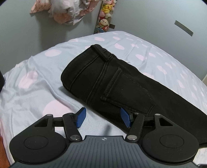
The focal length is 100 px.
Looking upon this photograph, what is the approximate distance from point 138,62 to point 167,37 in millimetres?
1527

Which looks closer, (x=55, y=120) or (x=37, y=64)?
(x=55, y=120)

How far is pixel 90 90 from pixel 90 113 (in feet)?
0.170

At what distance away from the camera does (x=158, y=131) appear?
2.37 inches

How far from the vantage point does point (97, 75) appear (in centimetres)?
20.1

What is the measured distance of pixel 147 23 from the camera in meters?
1.345

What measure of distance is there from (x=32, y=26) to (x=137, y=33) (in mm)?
1693

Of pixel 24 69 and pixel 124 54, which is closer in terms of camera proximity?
pixel 24 69

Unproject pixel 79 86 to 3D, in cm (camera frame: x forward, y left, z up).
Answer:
(19.5, 4.9, 0.1)

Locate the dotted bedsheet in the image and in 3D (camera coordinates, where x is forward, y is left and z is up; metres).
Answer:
(32, 93), at (0.194, 0.178, -0.016)

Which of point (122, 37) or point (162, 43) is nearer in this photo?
point (122, 37)

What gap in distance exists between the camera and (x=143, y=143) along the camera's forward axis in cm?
5.3

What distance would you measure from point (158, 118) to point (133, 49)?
54.0cm

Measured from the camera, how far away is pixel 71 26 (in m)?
1.182

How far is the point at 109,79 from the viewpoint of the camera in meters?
0.204

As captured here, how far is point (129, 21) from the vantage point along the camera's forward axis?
146.9 centimetres

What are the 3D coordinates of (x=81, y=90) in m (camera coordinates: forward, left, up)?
(0.195, 0.044, -0.008)

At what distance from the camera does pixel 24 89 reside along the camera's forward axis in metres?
0.194
